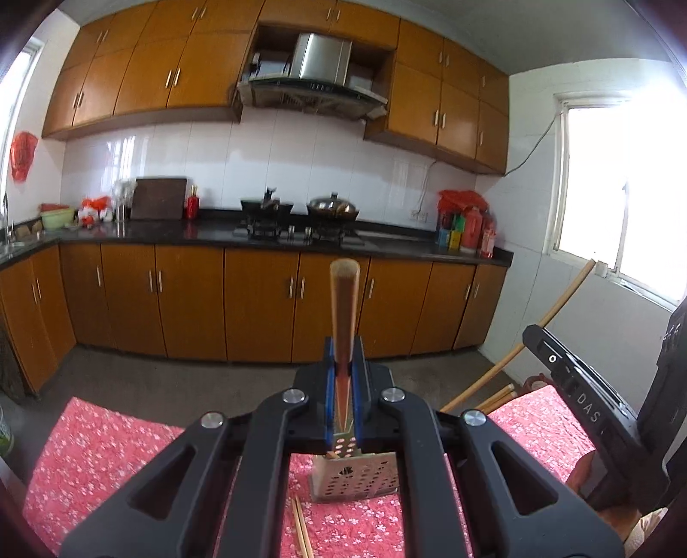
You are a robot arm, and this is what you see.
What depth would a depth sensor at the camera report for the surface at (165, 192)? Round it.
Roughly 1.4 m.

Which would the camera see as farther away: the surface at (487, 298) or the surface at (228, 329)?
The surface at (487, 298).

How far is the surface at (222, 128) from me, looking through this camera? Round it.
Roughly 1.4 m.

